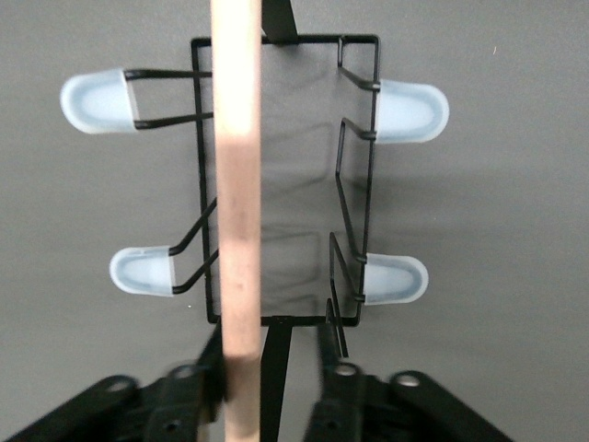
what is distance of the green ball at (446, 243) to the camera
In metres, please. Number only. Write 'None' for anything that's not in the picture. None
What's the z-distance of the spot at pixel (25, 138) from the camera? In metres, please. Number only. 0.280
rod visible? yep
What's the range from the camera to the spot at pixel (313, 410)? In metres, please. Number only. 0.090
